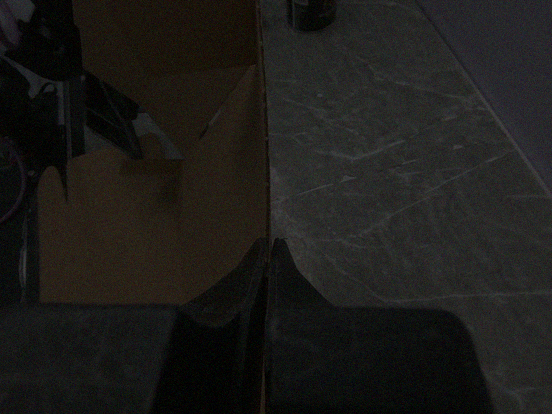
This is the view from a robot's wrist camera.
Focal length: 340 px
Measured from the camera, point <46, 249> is 459mm away.
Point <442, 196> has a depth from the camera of 528mm.
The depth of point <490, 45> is 573mm.
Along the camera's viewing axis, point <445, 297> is 466mm out.
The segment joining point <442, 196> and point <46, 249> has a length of 583mm.
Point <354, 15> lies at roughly 704mm from the camera.
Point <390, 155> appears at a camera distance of 563mm.
